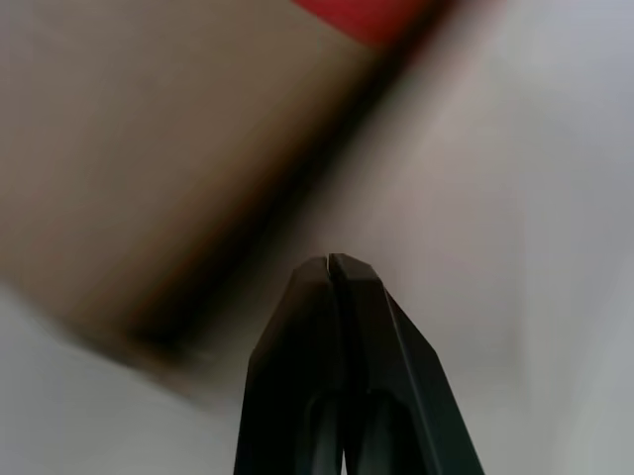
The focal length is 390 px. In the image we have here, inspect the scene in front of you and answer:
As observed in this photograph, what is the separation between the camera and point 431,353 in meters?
0.068

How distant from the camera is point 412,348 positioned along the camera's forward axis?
0.066 m

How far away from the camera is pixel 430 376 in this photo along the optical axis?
0.205ft
